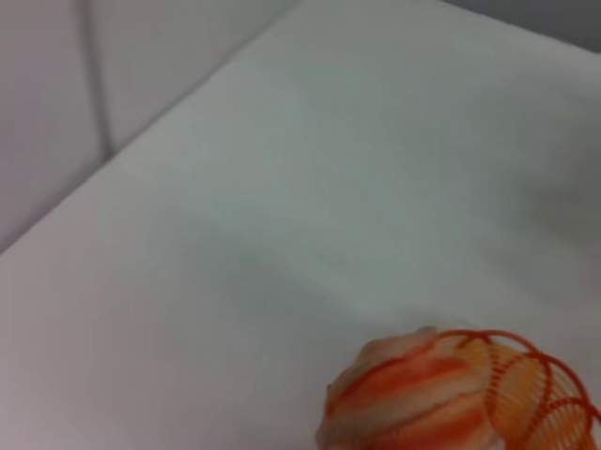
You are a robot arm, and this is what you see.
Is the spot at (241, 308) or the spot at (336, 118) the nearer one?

spot at (241, 308)

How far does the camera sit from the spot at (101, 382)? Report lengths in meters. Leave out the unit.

0.318

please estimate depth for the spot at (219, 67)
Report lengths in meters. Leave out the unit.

0.493

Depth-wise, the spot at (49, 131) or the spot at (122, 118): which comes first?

spot at (49, 131)

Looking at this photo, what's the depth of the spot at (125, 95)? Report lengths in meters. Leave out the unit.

0.394

